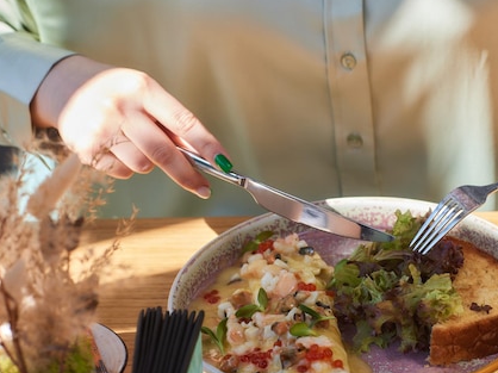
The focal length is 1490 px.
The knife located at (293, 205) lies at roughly 107.2 cm from the camera.
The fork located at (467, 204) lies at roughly 107.7 cm from the camera.
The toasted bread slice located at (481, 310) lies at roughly 100.6 cm from the camera.
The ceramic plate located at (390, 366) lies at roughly 99.3 cm from the camera.
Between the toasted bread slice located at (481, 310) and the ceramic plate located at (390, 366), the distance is 7.3 cm.
